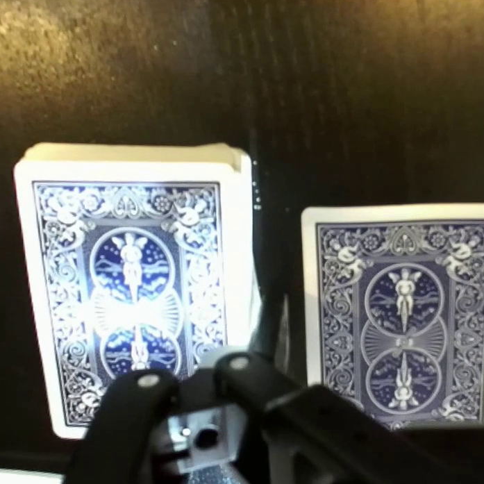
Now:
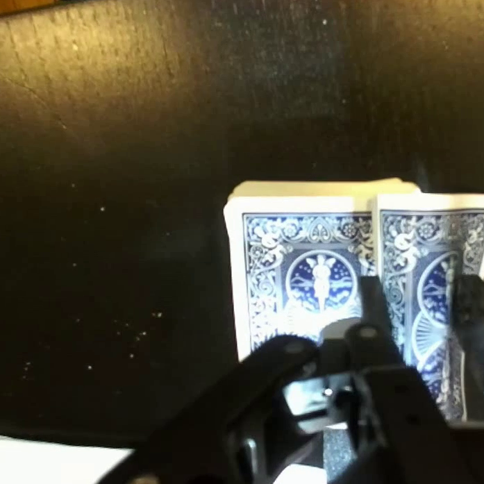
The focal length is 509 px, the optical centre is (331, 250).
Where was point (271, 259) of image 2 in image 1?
[70, 238]
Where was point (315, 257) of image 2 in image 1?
[123, 236]
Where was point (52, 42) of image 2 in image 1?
out of view
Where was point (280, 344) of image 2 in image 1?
on the gripper
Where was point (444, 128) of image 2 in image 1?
[277, 84]
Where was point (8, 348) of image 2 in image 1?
out of view
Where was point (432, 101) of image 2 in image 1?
[262, 49]
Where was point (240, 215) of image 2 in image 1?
[30, 183]
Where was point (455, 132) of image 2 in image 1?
[291, 88]
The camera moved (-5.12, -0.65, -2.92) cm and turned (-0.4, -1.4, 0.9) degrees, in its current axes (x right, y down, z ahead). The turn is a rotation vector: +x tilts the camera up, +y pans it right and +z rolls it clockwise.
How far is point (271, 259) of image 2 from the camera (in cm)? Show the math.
Same point in image 1: (70, 238)
Lens distortion: small
Without the rotation = (70, 238) rotated by (0.4, 1.4, -0.9) degrees = (85, 239)
Disparity in x = 85 - 271 = -186 px
Pixels from centre = 85 - 331 = -246 px
Depth = (focal length · move right - pixels from centre · move ahead) / disparity = (509 · (-5.12) - (-246) · (-2.92)) / (-186) = (-2606.08 - 718.32) / (-186) = -3324.4 / (-186) = 17.9 cm
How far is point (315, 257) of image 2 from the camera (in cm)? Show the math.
Same point in image 1: (123, 236)
Lens distortion: small
Without the rotation = (123, 236) rotated by (0.4, 1.4, -0.9) degrees = (137, 236)
Disparity in x = 137 - 315 = -178 px
Pixels from centre = 137 - 331 = -194 px
Depth = (focal length · move right - pixels from centre · move ahead) / disparity = (509 · (-5.12) - (-194) · (-2.92)) / (-178) = (-2606.08 - 566.48) / (-178) = -3172.56 / (-178) = 17.8 cm
